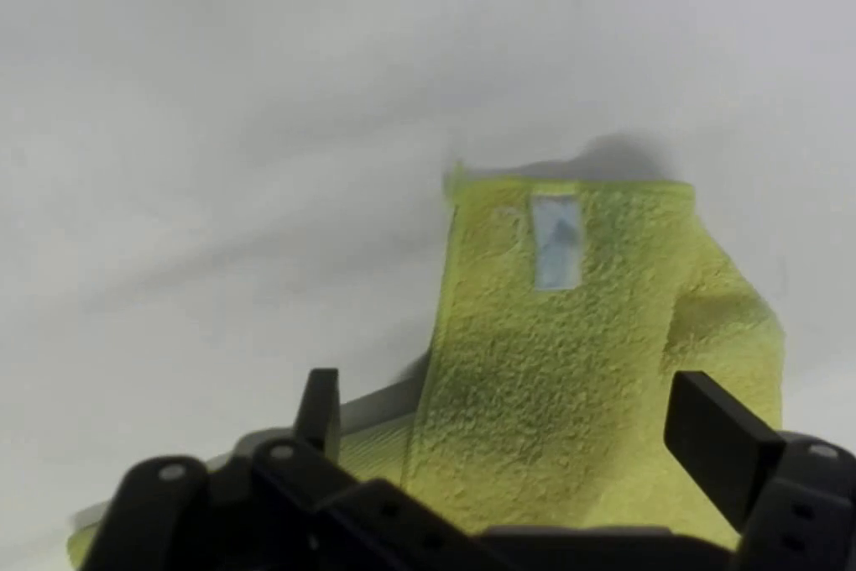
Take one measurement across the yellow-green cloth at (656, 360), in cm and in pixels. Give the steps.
Physical size ≈ 15.1 cm
Edges: (431, 350), (780, 367)
Apparent size = √((780 - 431)² + (367 - 350)²) = 349 px
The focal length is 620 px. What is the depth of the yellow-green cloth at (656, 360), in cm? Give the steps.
Distance from the camera = focal length · physical size / apparent size = 620 · 15.1 / 349 = 26.8 cm
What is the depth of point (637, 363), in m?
0.246
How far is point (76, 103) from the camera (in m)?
0.221
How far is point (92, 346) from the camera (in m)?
0.242
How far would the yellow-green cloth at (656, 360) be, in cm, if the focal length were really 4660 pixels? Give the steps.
Distance from the camera = focal length · physical size / apparent size = 4660 · 15.1 / 349 = 201.6 cm
